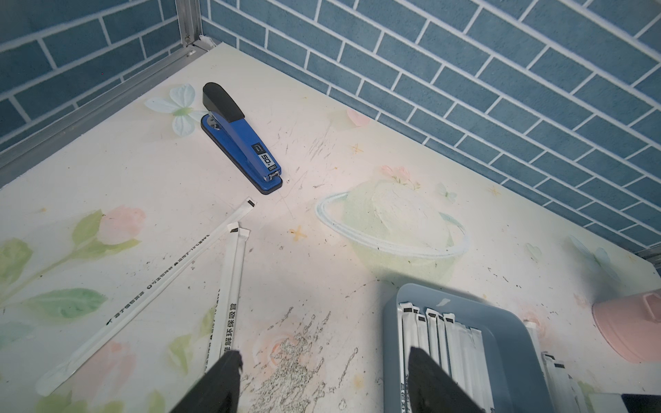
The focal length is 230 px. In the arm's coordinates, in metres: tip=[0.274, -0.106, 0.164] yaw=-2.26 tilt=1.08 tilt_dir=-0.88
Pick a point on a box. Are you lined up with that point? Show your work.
Box: pixel (389, 322)
Where the gripper would land, going straight down: (268, 369)
Gap right in the picture ≈ 0.128 m
Gap up in the picture ≈ 0.043 m
Picture right, in the arm's axes = (cos(yaw), sin(yaw)) = (cos(-2.26), sin(-2.26)) = (-0.636, -0.772)
Picture up, in the arm's axes = (-sin(yaw), cos(yaw)) = (0.772, -0.636)
Move = gap right * picture right + gap up * picture up = 0.128 * (-0.636, -0.772) + 0.043 * (0.772, -0.636) = (-0.048, -0.126) m
Target = tip + move = (0.274, -0.106) + (-0.048, -0.126) = (0.226, -0.232) m
Length of the move = sqrt((-0.048)^2 + (-0.126)^2) = 0.135 m
Lined up (within 0.02 m)? 0.135 >= 0.02, so no
